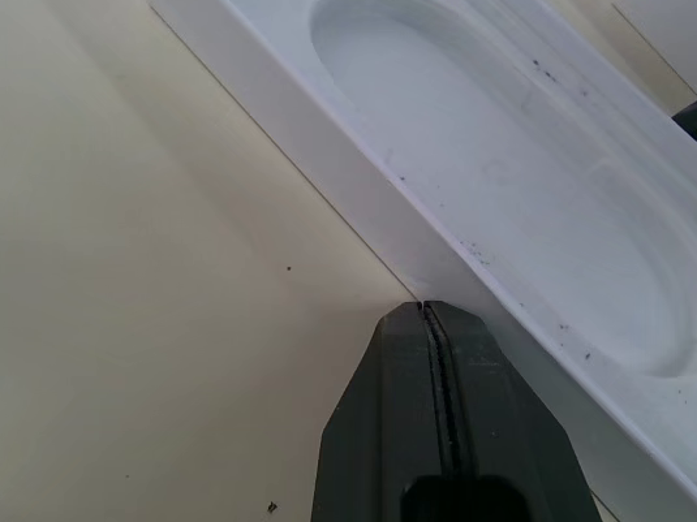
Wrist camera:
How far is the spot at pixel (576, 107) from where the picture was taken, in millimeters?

157 millimeters.

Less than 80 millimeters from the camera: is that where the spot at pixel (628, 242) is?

Nope.

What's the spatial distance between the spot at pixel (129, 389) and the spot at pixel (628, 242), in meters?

0.128 meters.

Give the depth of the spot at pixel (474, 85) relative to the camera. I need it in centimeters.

14.9 centimeters.

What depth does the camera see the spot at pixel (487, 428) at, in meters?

0.059 meters.

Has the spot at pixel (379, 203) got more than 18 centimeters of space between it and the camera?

Nope.

